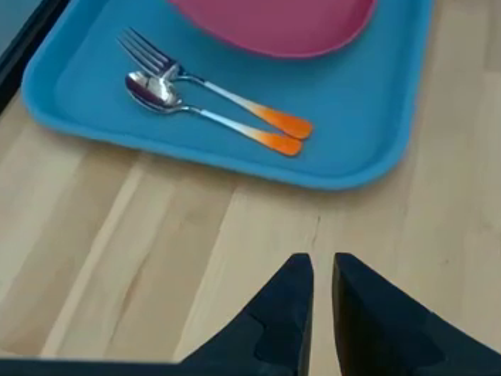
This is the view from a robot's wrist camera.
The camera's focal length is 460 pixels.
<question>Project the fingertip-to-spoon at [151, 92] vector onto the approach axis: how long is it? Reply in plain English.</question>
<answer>Moving straight along its axis, the tool tip reaches the level of the spoon at [151, 92] after 32.0 centimetres.</answer>
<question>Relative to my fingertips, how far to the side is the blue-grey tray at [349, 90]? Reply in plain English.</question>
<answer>Seen from the wrist camera, the blue-grey tray at [349, 90] is offset from the fingertips by 5.7 centimetres to the right.</answer>
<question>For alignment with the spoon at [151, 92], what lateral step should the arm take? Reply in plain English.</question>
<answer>Taken left-right from the claw, the spoon at [151, 92] is located 12.4 centimetres to the left.</answer>
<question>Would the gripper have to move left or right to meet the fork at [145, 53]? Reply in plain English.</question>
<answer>Aligning the TCP with the fork at [145, 53] requires a shift to the left.</answer>
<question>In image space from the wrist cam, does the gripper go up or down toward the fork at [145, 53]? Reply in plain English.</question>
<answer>Pointing the TCP at the fork at [145, 53] means moving it in the image up.</answer>
